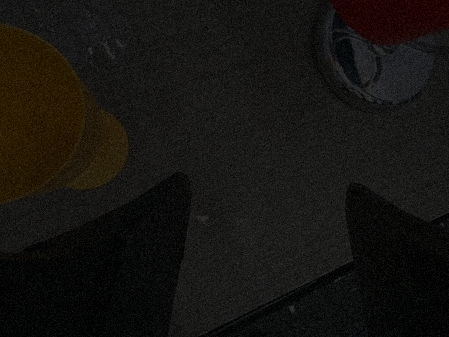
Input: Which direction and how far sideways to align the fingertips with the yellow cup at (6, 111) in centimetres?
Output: The lateral move that lines the hand up with the yellow cup at (6, 111) is 16.7 cm to the left.
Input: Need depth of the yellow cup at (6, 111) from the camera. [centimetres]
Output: The camera depth at the yellow cup at (6, 111) is 21.9 cm.
